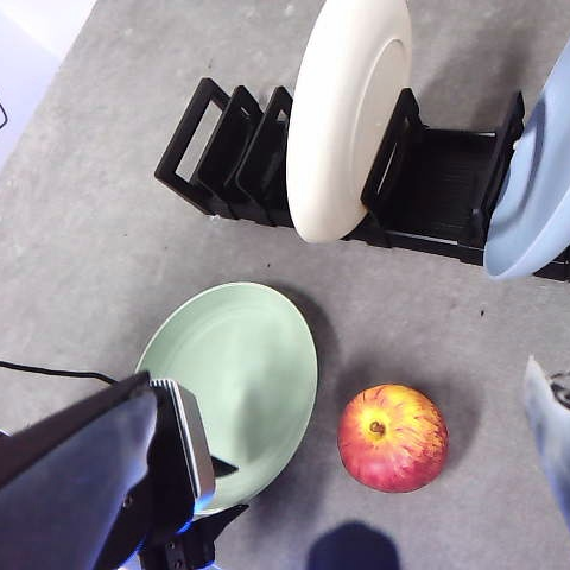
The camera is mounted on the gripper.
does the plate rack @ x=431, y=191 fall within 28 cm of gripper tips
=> no
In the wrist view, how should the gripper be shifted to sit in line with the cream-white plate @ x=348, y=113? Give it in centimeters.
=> That's 0.3 cm right and 5.0 cm up.
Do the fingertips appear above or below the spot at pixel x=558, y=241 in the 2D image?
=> In the 2D image, the fingertips are below the spot at pixel x=558, y=241.
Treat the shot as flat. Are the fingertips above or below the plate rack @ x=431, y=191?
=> In the shot, the fingertips are below the plate rack @ x=431, y=191.
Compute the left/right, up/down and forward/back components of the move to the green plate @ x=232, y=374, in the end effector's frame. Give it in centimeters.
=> In the end effector's own frame, reaching the green plate @ x=232, y=374 takes a move of 10.4 cm left, 18.5 cm down and 31.5 cm forward.
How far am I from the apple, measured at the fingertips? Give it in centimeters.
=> That's about 22.8 cm.
